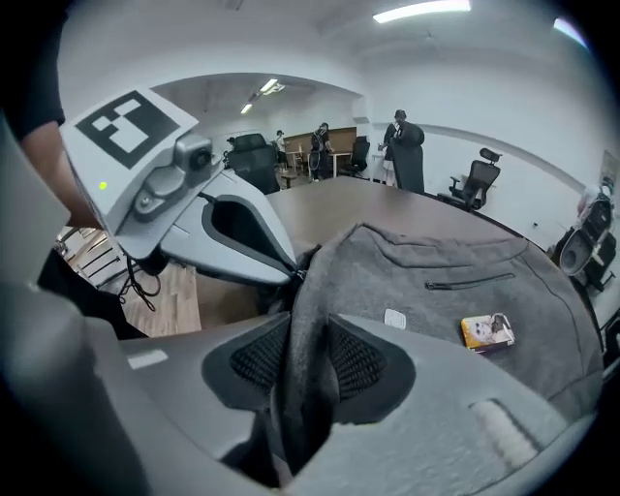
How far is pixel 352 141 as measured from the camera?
3.45m

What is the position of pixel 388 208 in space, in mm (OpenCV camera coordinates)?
(246, -104, 419)

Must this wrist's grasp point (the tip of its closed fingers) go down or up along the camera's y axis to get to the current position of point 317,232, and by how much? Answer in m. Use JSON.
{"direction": "up", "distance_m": 0.074}

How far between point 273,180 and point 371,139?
285.3cm

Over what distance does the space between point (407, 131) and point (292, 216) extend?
99.7cm

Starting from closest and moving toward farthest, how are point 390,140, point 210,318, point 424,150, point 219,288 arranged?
1. point 210,318
2. point 219,288
3. point 390,140
4. point 424,150

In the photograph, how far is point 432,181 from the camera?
7.789 ft

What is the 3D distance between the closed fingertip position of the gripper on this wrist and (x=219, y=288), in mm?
189

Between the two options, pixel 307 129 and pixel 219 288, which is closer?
pixel 219 288

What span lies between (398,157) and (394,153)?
0.05 metres

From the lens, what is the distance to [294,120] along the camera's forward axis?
4.33 m

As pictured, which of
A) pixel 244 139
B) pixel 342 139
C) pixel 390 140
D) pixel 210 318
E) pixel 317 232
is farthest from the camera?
pixel 342 139

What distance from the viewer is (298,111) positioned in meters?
3.99

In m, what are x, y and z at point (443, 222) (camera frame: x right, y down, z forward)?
(0.388, -0.057, 0.338)

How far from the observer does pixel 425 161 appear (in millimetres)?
2297

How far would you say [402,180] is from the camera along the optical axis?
0.83 metres

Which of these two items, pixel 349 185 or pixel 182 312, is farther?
pixel 182 312

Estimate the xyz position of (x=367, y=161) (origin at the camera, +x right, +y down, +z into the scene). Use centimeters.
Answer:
(139.2, -195.7, 315.1)

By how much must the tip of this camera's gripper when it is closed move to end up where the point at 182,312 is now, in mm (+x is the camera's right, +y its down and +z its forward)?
(-1078, 548, 828)

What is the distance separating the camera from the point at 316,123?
388.0 cm

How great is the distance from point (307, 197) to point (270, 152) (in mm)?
1278

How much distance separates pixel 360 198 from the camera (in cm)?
50.2

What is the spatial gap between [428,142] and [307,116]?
3.73m

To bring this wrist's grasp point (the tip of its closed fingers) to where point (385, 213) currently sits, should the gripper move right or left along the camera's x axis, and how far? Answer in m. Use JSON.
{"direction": "right", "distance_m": 0.224}

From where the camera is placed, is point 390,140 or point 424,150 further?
point 424,150

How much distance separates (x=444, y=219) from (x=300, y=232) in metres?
0.43

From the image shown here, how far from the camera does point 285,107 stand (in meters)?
4.18
